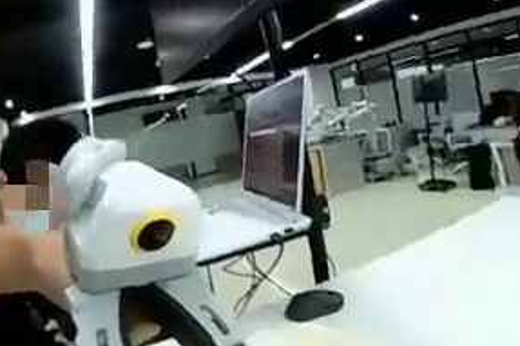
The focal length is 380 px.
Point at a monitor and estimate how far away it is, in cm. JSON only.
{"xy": [274, 109], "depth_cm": 71.2}
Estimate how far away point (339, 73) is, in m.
5.291
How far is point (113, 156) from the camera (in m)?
0.216
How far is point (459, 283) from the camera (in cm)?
59.6
